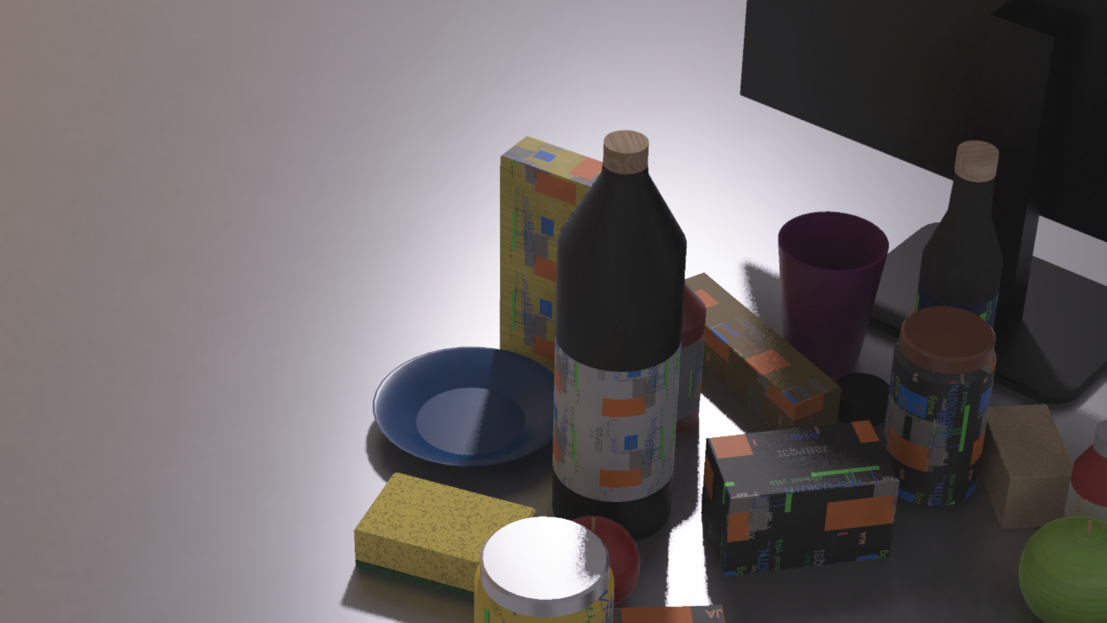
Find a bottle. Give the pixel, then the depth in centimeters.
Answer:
(618, 346), 153.3 centimeters

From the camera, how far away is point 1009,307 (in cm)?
182.7

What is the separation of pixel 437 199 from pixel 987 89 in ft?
1.691

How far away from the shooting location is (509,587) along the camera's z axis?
1375 mm

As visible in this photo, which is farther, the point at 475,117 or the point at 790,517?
the point at 475,117

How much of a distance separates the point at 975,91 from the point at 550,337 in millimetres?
387

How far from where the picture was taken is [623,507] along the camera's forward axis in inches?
63.61

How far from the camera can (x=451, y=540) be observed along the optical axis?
5.196 feet

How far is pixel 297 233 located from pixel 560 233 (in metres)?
0.481

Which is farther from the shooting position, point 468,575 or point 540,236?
point 540,236

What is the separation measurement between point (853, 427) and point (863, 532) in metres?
0.077

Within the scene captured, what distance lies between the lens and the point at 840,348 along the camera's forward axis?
1.786m

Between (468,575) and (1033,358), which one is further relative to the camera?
(1033,358)

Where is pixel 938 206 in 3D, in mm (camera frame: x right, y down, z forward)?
(342, -93, 2014)

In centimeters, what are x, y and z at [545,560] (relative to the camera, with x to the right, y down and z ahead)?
(-0.5, 15.3, 139.5)

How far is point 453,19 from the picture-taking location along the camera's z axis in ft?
7.501

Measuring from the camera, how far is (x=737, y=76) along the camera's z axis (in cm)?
220.0

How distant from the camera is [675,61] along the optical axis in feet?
7.289
